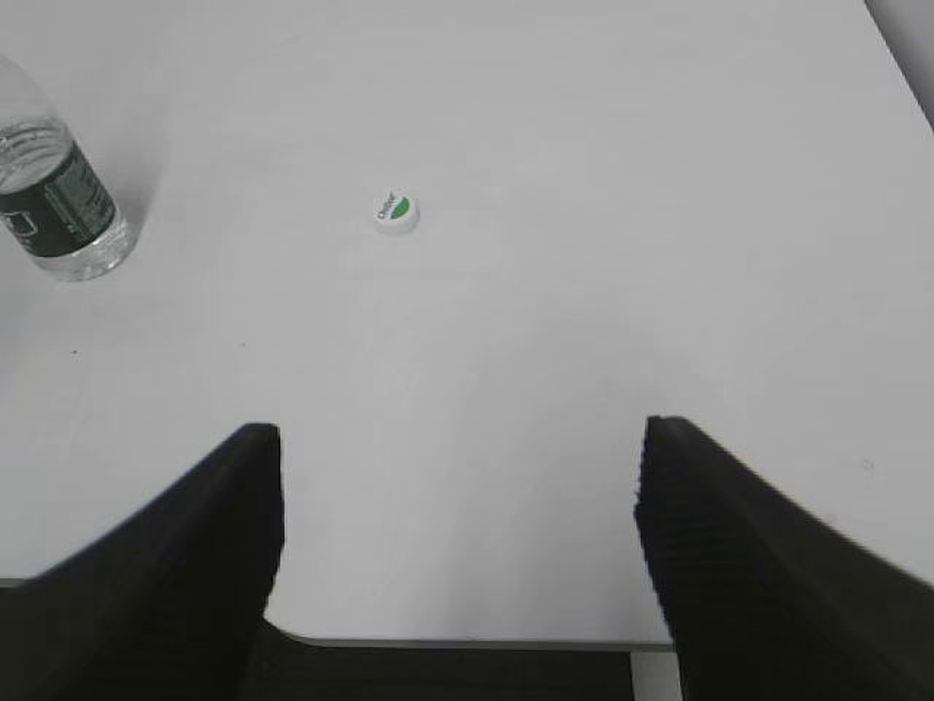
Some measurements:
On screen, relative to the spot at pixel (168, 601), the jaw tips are higher.
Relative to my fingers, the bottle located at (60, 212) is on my left.
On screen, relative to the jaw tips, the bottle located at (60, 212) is higher.
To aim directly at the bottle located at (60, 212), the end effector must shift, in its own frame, down.
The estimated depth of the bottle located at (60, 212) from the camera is 413 millimetres.
